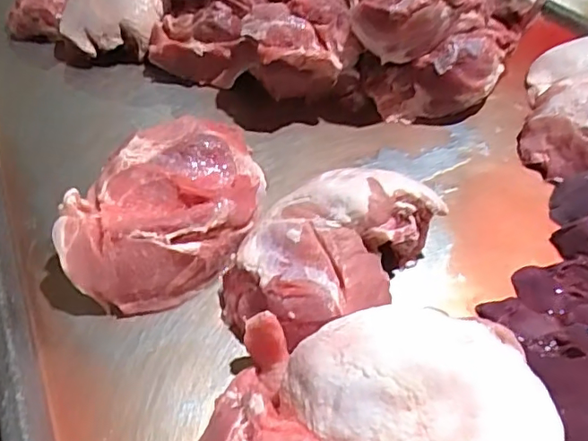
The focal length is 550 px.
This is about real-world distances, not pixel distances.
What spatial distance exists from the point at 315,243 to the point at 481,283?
217mm

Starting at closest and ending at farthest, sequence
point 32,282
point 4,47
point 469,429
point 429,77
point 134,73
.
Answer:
1. point 469,429
2. point 32,282
3. point 429,77
4. point 134,73
5. point 4,47

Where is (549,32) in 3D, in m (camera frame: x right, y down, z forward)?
(0.523, -0.385, 1.150)

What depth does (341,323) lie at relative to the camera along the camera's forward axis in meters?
0.50

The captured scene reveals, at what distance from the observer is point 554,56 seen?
3.034ft

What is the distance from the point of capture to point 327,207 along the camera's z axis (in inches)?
24.18

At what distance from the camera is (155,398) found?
0.57 metres

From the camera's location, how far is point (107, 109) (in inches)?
37.56

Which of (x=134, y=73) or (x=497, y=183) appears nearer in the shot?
(x=497, y=183)

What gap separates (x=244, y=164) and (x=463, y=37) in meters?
0.39

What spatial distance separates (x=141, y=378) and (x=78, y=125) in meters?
0.56

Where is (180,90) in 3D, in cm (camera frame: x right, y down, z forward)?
(-20.0, -22.7, 95.6)

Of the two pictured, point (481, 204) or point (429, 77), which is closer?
point (481, 204)

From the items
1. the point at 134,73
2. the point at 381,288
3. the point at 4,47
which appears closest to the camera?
the point at 381,288

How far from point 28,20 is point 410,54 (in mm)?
756

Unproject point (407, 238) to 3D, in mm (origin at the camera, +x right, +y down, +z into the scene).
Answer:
(131, 21, 644)

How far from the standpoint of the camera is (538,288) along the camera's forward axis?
65.6cm

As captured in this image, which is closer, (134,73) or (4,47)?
(134,73)

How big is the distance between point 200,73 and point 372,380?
681 millimetres

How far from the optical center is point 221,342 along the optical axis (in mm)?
617

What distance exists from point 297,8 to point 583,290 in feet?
1.79

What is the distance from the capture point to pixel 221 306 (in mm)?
655

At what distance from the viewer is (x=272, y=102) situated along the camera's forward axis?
93.4 centimetres
